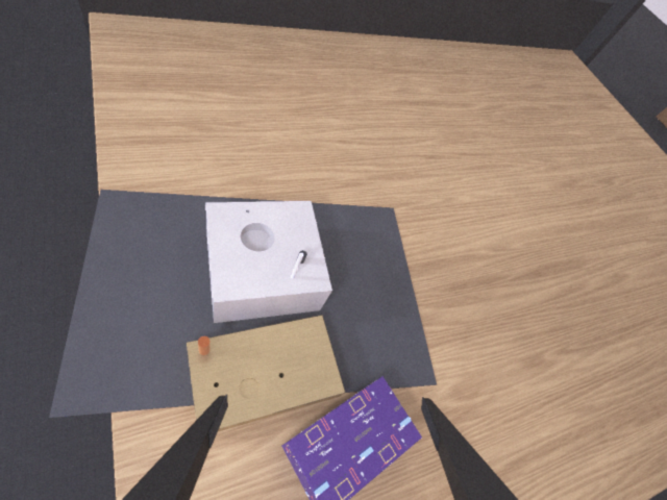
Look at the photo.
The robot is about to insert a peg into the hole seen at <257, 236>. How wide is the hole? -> 3.8 centimetres
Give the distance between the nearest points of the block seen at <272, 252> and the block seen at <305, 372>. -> 1.4 centimetres
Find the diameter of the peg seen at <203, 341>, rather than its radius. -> 1.1 centimetres
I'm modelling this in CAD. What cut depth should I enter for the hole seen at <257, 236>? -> 1.5 centimetres
